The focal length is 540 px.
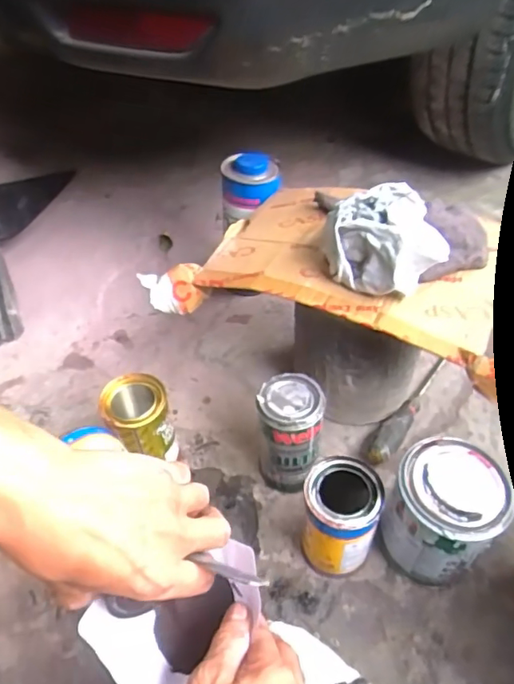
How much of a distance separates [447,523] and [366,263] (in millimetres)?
256

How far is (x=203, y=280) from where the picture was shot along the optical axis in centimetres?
61.2

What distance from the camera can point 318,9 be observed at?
559 mm

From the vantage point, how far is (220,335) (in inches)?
32.24

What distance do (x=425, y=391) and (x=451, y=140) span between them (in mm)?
557

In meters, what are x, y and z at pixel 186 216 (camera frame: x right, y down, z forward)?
(-0.135, -0.240, 1.025)

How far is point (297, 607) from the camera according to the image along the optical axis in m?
0.555

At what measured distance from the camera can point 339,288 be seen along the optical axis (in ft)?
1.852

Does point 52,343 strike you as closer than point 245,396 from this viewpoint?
No

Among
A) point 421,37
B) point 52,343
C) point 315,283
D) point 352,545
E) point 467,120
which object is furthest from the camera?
point 467,120

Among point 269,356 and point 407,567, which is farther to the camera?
point 269,356

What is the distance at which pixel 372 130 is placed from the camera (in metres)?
1.129

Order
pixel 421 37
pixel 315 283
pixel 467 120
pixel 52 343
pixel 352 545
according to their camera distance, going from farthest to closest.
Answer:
pixel 467 120 → pixel 52 343 → pixel 421 37 → pixel 315 283 → pixel 352 545

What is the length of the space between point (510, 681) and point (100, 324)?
2.259ft

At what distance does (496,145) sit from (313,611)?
906 millimetres

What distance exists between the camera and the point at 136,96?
1.231m

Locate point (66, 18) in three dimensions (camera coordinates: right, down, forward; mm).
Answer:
(-211, -359, 595)

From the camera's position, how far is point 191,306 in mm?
613

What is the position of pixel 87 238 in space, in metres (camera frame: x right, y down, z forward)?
(-0.316, -0.193, 1.000)

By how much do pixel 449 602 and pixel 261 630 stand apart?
283 millimetres

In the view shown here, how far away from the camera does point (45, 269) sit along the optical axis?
0.925 m

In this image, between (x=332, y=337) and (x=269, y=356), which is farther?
(x=269, y=356)

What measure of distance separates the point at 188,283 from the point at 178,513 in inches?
12.92
